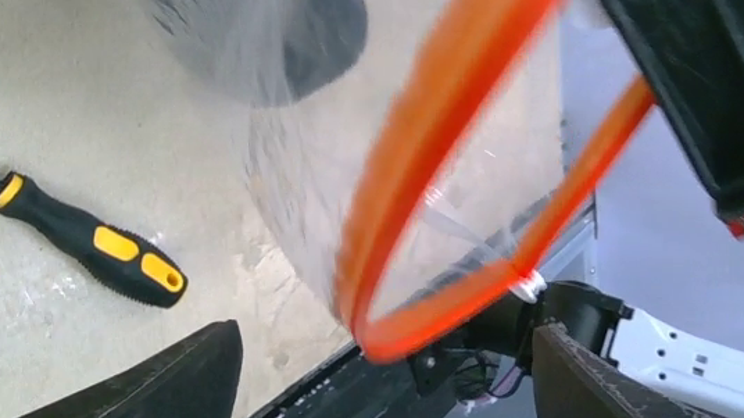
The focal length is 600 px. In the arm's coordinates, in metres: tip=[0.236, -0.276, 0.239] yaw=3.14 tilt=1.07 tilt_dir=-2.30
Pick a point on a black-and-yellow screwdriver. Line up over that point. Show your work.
Black-and-yellow screwdriver: at (131, 267)
Where the gripper would land: (41, 245)
Error right in the picture ≈ 0.032 m
Error up in the picture ≈ -0.012 m
Picture right, in the arm's axes = (cos(yaw), sin(yaw)) = (cos(3.14), sin(3.14)) = (-1.000, 0.002)
Picture up, in the arm's axes = (-sin(yaw), cos(yaw)) = (-0.002, -1.000)
Move = error right × picture right + error up × picture up = 0.032 × (-1.000, 0.002) + (-0.012) × (-0.002, -1.000) = (-0.032, 0.012) m
Target = tip + move = (0.236, -0.276) + (-0.032, 0.012) = (0.204, -0.264) m
Length of the move = √((-0.032)² + 0.012²) = 0.034 m
Lined up before moving (within 0.02 m)? 0.034 ≥ 0.02, so no
